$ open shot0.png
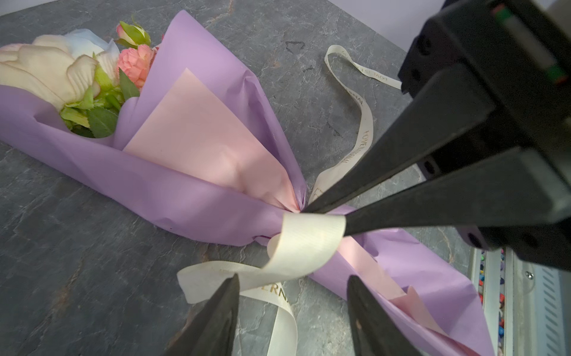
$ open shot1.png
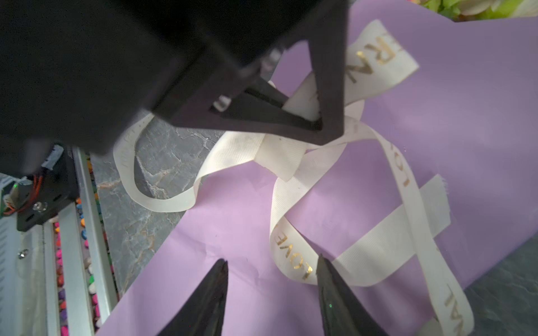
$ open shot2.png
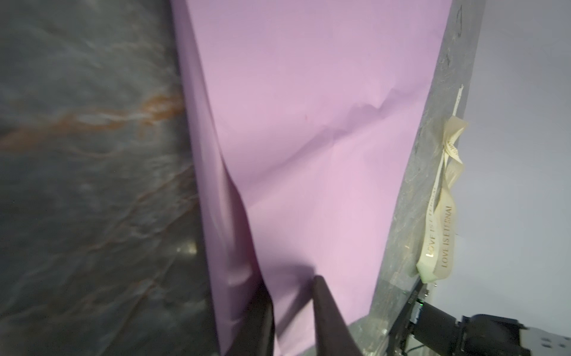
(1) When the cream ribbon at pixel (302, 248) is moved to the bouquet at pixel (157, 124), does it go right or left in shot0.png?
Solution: left
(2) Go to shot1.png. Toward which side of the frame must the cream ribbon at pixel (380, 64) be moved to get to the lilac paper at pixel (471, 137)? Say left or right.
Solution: right
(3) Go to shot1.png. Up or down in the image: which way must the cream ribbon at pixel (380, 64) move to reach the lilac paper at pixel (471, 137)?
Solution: down
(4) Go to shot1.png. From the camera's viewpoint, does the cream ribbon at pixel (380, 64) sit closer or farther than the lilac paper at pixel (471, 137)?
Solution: closer
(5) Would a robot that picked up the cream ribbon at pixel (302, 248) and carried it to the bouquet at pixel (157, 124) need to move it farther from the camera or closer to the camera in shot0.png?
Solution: farther
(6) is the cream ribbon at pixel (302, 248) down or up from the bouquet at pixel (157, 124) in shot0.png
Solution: down
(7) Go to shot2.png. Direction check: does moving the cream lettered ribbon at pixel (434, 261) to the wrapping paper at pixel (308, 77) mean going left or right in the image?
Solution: left
